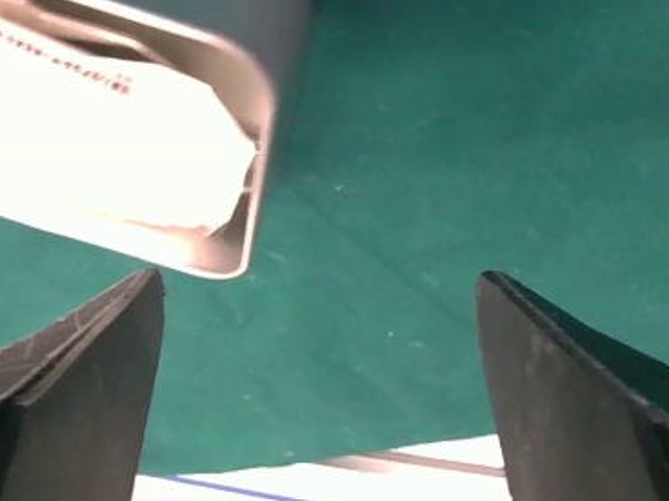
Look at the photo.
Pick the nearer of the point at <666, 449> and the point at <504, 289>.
The point at <666, 449>.
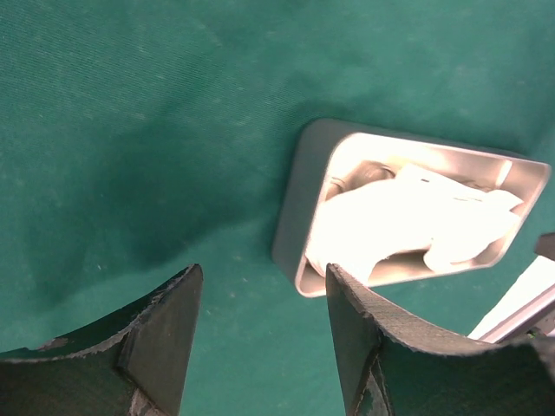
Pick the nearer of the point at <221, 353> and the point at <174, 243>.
The point at <174, 243>.
